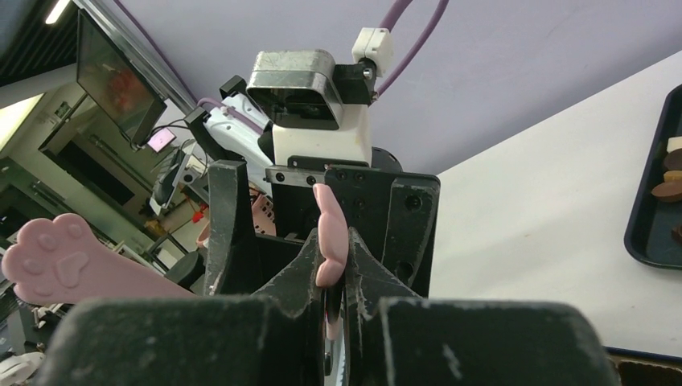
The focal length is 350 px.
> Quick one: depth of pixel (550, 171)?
Roughly 583 mm.
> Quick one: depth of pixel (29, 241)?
Roughly 105 mm.
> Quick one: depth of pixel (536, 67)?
Roughly 678 mm.
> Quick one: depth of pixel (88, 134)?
Roughly 4544 mm.
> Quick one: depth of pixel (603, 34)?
Roughly 630 mm.
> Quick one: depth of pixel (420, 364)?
Roughly 31 mm.
